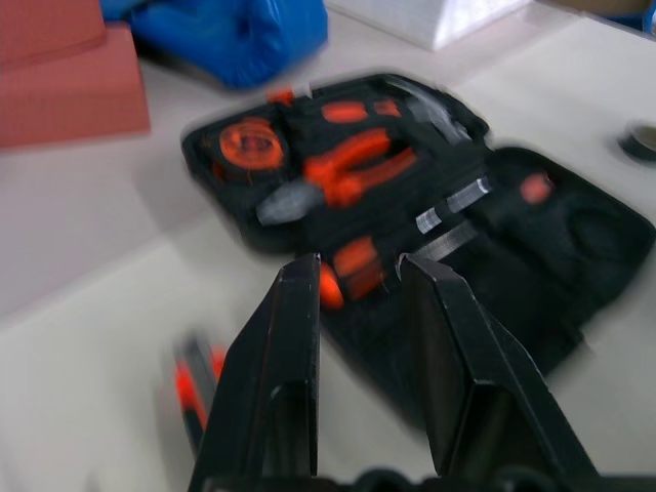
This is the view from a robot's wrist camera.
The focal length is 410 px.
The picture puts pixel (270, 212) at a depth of 25.1 centimetres.
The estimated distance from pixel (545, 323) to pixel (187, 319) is 20.5 centimetres.
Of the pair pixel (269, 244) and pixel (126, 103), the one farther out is pixel (126, 103).
